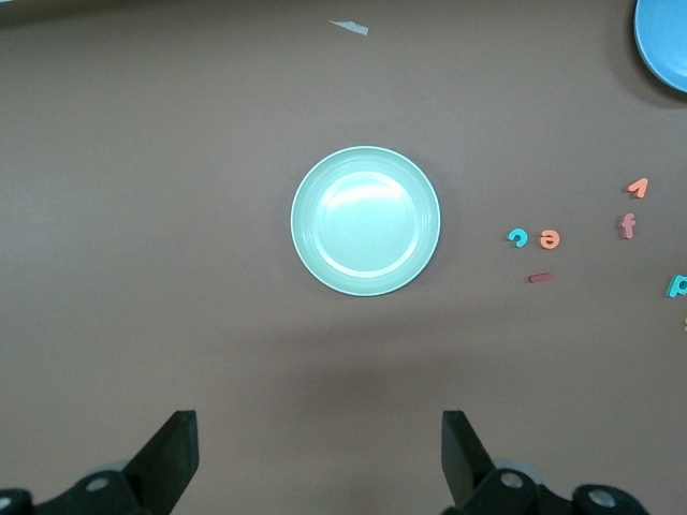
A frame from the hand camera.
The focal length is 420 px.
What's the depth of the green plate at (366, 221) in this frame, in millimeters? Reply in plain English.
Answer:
From the lens, the green plate at (366, 221) is about 566 millimeters away.
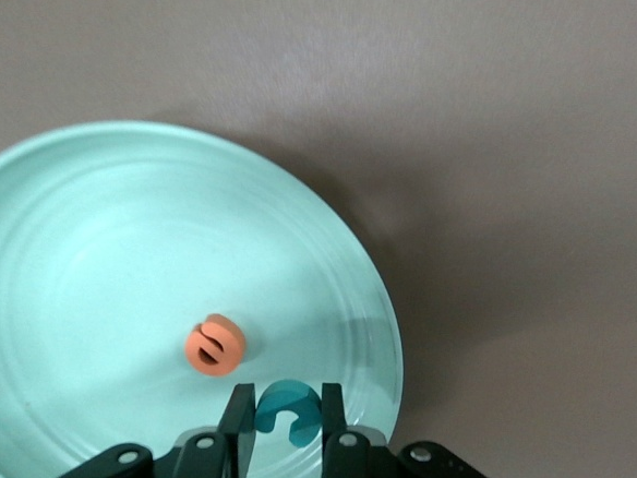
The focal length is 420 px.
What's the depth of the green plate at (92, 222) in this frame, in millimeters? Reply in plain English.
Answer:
From the lens, the green plate at (92, 222) is about 171 millimeters away.
